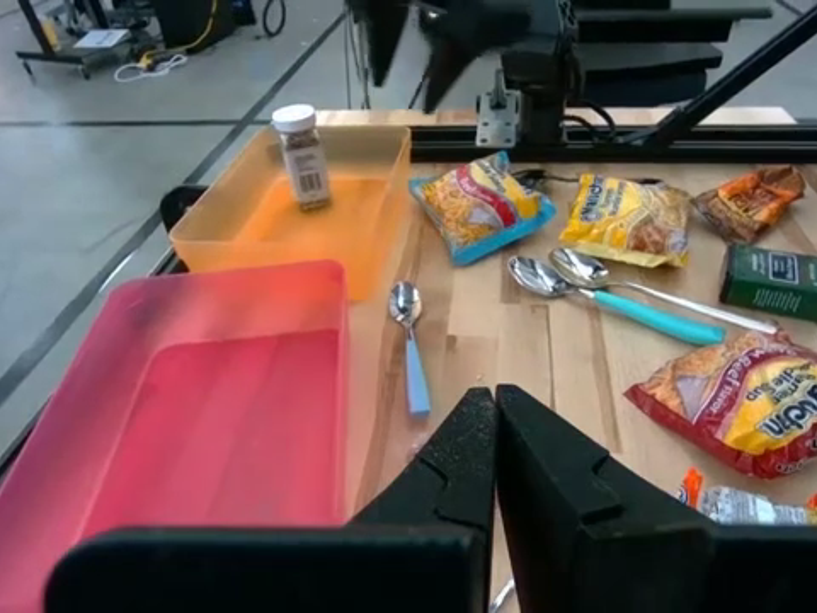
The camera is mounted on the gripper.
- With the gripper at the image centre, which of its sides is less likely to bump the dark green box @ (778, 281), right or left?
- left
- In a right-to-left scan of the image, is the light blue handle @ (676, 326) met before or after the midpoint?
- before
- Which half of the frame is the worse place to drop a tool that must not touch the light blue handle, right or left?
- right
